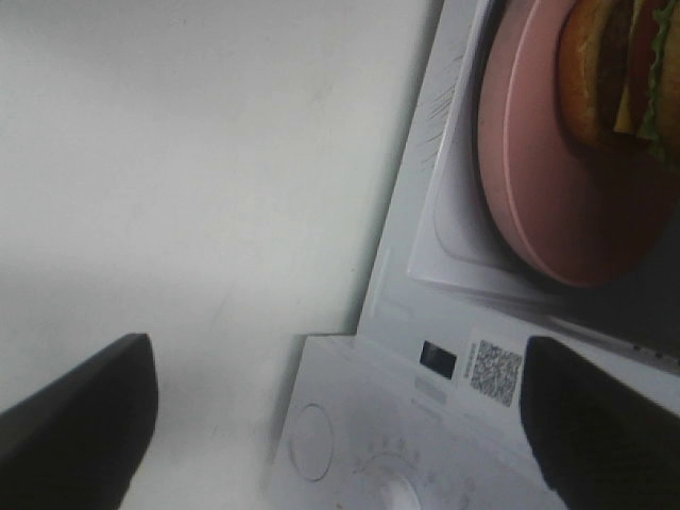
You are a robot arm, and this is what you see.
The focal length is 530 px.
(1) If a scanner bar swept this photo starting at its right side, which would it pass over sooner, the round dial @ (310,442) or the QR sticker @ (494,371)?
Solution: the QR sticker
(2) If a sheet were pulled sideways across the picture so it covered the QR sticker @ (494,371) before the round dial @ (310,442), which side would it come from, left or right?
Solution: right
